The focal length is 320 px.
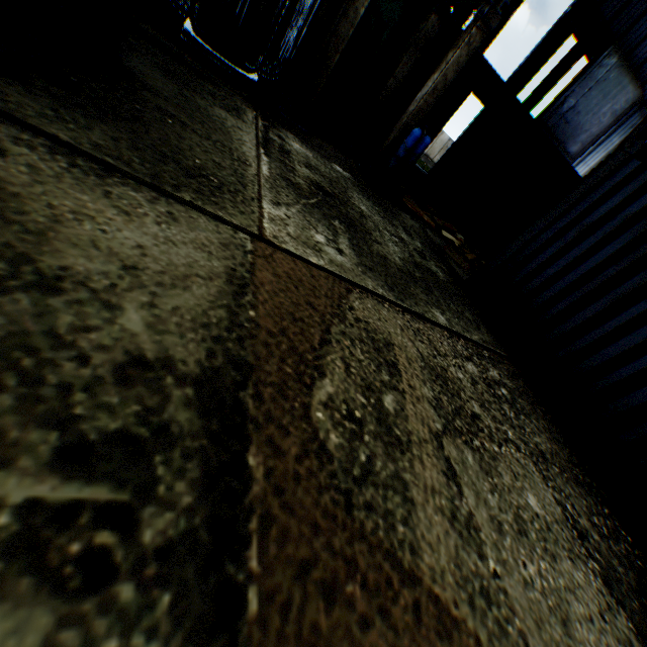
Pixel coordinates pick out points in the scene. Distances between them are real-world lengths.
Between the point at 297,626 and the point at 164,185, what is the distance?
8.72 feet

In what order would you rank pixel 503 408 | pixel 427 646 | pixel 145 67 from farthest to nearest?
pixel 145 67, pixel 503 408, pixel 427 646

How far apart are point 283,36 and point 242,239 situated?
25.8 feet

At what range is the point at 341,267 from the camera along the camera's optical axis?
3.31 metres

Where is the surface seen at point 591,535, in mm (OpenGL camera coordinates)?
(2287, -1804, -2756)

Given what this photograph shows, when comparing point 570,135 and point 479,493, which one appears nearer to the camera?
point 479,493

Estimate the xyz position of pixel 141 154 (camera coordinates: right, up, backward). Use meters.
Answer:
(-1.40, 1.30, -2.48)

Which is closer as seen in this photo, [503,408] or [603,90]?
[503,408]

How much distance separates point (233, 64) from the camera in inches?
225

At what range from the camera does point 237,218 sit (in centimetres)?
270

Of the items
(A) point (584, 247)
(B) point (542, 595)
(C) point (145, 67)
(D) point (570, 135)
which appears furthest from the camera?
(D) point (570, 135)

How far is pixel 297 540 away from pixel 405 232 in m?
5.76

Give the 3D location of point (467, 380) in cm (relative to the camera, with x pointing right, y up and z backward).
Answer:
(148, -59, -333)

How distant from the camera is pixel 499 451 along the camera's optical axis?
2.76 metres

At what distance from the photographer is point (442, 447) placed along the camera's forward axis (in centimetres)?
231

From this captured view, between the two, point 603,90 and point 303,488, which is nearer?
point 303,488

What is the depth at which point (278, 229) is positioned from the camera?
3.02 meters

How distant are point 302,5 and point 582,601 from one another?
9.63m

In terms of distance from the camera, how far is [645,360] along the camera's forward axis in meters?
3.79

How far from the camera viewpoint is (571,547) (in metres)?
2.45

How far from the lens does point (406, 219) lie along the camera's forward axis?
698 centimetres

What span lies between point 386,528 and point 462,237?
10726 mm

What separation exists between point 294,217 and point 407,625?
3.23 metres
